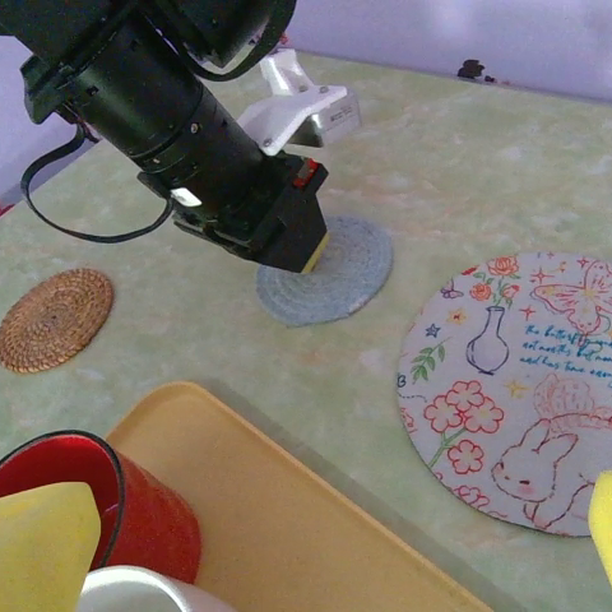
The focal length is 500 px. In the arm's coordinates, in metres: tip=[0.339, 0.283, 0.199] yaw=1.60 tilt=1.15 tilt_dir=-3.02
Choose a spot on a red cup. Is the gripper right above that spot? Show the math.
Red cup: pixel (157, 520)
Going straight down, the gripper lands: below the picture
Offset right in the picture ~ -0.117 m
Offset up in the picture ~ 0.042 m
Picture right, in the arm's axes = (cos(yaw), sin(yaw)) = (cos(1.60), sin(1.60)) = (-0.029, 1.000)
Picture up, in the arm's axes = (-sin(yaw), cos(yaw)) = (-1.000, -0.029)
Move = offset right * picture right + offset up * picture up = -0.117 * (-0.029, 1.000) + 0.042 * (-1.000, -0.029) = (-0.039, -0.118) m
Target = tip + move = (0.339, 0.283) + (-0.039, -0.118) = (0.300, 0.165) m
Length of the move = sqrt((-0.039)**2 + (-0.118)**2) = 0.124 m
Lined up (within 0.02 m)? 0.124 >= 0.02, so no
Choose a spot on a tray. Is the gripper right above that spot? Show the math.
Tray: pixel (292, 536)
Going straight down, the gripper lands: below the picture
Offset right in the picture ~ -0.069 m
Offset up in the picture ~ 0.047 m
Picture right, in the arm's axes = (cos(yaw), sin(yaw)) = (cos(1.60), sin(1.60)) = (-0.029, 1.000)
Picture up, in the arm's axes = (-sin(yaw), cos(yaw)) = (-1.000, -0.029)
Move = offset right * picture right + offset up * picture up = -0.069 * (-0.029, 1.000) + 0.047 * (-1.000, -0.029) = (-0.045, -0.070) m
Target = tip + move = (0.339, 0.283) + (-0.045, -0.070) = (0.294, 0.213) m
Length of the move = sqrt((-0.045)**2 + (-0.070)**2) = 0.083 m
Lined up (within 0.02 m)? 0.083 >= 0.02, so no
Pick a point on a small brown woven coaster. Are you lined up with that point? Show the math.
Small brown woven coaster: pixel (54, 319)
Going straight down, the gripper lands: below the picture
Offset right in the picture ~ -0.287 m
Offset up in the picture ~ 0.236 m
Picture right, in the arm's axes = (cos(yaw), sin(yaw)) = (cos(1.60), sin(1.60)) = (-0.029, 1.000)
Picture up, in the arm's axes = (-sin(yaw), cos(yaw)) = (-1.000, -0.029)
Move = offset right * picture right + offset up * picture up = -0.287 * (-0.029, 1.000) + 0.236 * (-1.000, -0.029) = (-0.228, -0.294) m
Target = tip + move = (0.339, 0.283) + (-0.228, -0.294) = (0.111, -0.011) m
Length of the move = sqrt((-0.228)**2 + (-0.294)**2) = 0.372 m
Lined up (within 0.02 m)? 0.372 >= 0.02, so no
